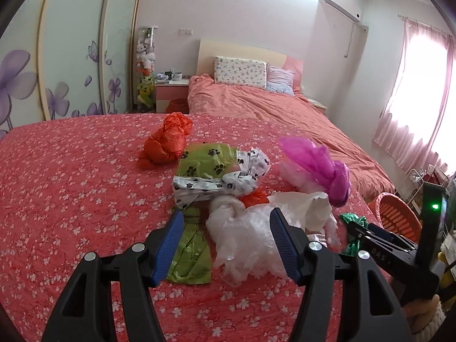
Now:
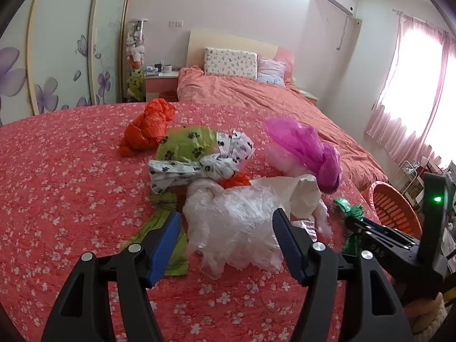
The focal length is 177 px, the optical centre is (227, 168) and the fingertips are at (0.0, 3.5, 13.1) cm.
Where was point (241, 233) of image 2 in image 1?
[264, 246]
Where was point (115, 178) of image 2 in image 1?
[136, 191]
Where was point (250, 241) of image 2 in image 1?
[271, 253]
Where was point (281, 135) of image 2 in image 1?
[295, 152]
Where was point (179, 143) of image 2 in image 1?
[201, 160]
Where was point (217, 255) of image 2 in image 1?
[241, 266]
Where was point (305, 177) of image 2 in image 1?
[318, 195]
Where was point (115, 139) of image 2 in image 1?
[133, 151]
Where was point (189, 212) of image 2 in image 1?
[214, 227]
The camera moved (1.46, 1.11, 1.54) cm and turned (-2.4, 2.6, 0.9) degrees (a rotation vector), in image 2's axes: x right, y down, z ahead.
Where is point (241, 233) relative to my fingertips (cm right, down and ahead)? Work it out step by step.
Same point in image 1: (264, 246)
Lens distortion: too large to triangulate
Depth by eye ~ 12.3 cm
Right of the camera ~ 1.0 cm
Down from the camera ~ 4.8 cm
Offset = (right, down, depth) - fingertips = (1.0, 4.8, 12.3) - (0.0, 3.5, 13.1) = (1.0, 1.3, -0.8) cm
Between the fingers? maybe
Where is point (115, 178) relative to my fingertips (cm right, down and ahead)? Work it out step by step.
Same point in image 1: (136, 191)
Lens distortion: too large to triangulate
Depth by eye ~ 20.8 cm
Right of the camera ~ -15.6 cm
Down from the camera ~ 1.4 cm
Offset = (right, down, depth) - fingertips = (-15.6, 1.4, 20.8) - (0.0, 3.5, 13.1) = (-15.6, -2.1, 7.7) cm
Between the fingers? no
